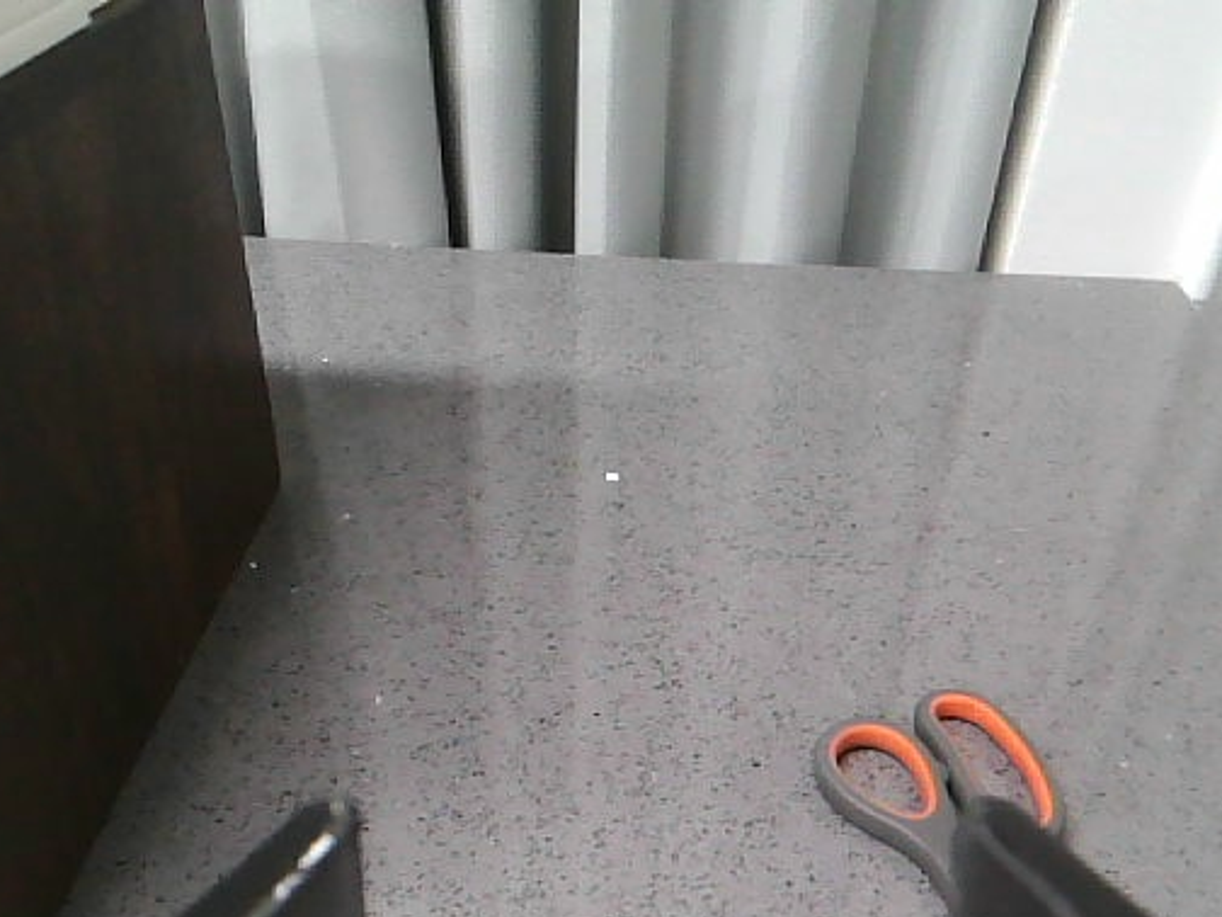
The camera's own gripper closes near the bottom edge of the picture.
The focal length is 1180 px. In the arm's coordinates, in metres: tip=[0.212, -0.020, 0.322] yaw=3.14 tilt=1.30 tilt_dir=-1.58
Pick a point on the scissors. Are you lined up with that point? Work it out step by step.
Scissors: at (946, 787)
Where the gripper would land if lowered straight down: below the image
Offset right in the image ≈ 0.096 m
Offset up in the image ≈ 0.198 m
Image right, in the arm's axes = (cos(yaw), sin(yaw)) = (cos(3.14), sin(3.14)) = (-1.000, 0.002)
Image up, in the arm's axes = (-sin(yaw), cos(yaw)) = (-0.002, -1.000)
Move = offset right · image right + offset up · image up = 0.096 · (-1.000, 0.002) + 0.198 · (-0.002, -1.000) = (-0.096, -0.198) m
New position = tip + move = (0.212, -0.020) + (-0.096, -0.198) = (0.116, -0.218) m
Length of the move = √((-0.096)² + (-0.198)²) = 0.220 m
Lined up (within 0.02 m)? 0.220 ≥ 0.02, so no
